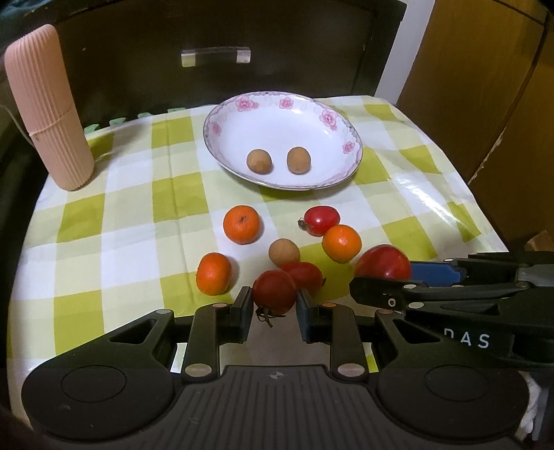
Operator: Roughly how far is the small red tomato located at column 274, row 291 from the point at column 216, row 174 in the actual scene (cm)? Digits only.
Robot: 17.6
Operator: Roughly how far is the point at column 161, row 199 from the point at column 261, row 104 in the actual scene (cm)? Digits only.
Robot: 19.1
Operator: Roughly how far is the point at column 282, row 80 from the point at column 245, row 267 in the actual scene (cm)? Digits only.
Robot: 29.0
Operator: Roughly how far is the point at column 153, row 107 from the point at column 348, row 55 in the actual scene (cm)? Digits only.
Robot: 30.7
